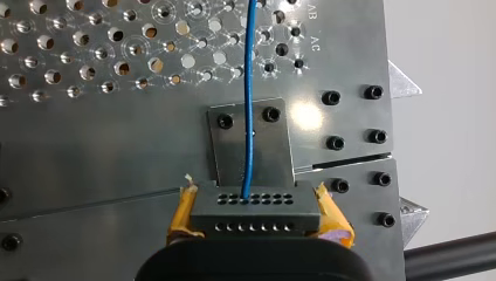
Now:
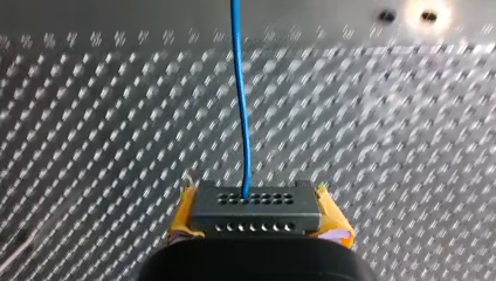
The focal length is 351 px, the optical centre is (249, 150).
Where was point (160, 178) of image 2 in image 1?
out of view
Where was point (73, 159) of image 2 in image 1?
out of view
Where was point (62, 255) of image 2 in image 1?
out of view
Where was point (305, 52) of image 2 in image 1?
out of view
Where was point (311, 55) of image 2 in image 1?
out of view
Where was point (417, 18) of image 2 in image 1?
out of view
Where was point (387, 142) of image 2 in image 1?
out of view
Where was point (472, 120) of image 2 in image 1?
out of view
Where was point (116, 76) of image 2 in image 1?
out of view
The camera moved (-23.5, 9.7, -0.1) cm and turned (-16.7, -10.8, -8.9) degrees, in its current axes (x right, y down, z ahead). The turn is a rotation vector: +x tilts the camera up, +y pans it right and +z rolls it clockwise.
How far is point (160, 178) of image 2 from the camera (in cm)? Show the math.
In image 1: out of view, so can't triangulate
Depth ≈ 33.2 cm
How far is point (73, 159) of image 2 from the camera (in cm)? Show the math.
In image 1: out of view, so can't triangulate
Depth ≈ 33.2 cm
